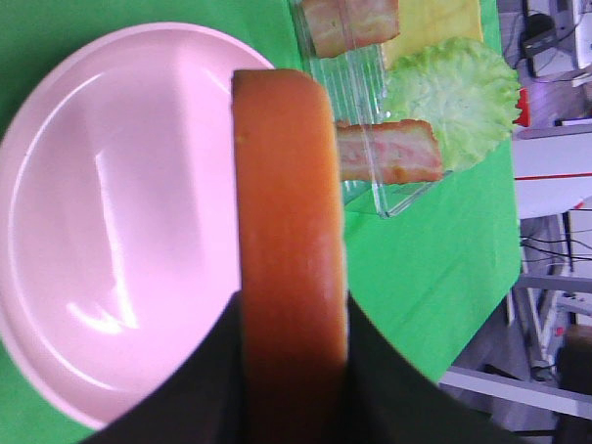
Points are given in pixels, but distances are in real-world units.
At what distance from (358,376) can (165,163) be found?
8.20 inches

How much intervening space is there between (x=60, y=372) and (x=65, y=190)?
0.08m

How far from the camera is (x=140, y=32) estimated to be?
22.4 centimetres

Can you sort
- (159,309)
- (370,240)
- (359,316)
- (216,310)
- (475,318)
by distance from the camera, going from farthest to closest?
(475,318)
(370,240)
(216,310)
(159,309)
(359,316)

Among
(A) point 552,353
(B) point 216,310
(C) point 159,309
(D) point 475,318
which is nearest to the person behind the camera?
(C) point 159,309

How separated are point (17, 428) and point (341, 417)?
0.20 m

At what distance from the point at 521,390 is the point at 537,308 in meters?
1.67

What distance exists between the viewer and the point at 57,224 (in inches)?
8.63

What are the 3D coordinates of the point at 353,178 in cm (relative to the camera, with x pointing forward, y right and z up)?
(37.1, 4.5, 3.4)

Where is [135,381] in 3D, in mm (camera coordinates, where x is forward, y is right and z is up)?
(244, -79, -79)

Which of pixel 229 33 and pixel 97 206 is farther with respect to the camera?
pixel 229 33

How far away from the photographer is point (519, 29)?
318.7cm

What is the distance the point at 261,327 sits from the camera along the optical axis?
76mm

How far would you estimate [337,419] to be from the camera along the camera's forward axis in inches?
3.15

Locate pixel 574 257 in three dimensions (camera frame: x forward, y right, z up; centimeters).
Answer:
(366.7, 206.4, -26.1)

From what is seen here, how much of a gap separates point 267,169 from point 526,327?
3.64 m

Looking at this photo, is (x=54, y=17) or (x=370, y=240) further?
(x=370, y=240)

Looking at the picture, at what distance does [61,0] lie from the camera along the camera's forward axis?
0.23 meters

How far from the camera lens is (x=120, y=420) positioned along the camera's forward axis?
2.71 inches

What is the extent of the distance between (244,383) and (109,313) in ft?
0.58

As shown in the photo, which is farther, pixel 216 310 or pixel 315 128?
pixel 216 310

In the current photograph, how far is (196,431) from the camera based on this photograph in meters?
0.07

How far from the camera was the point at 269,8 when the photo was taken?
33.4 centimetres
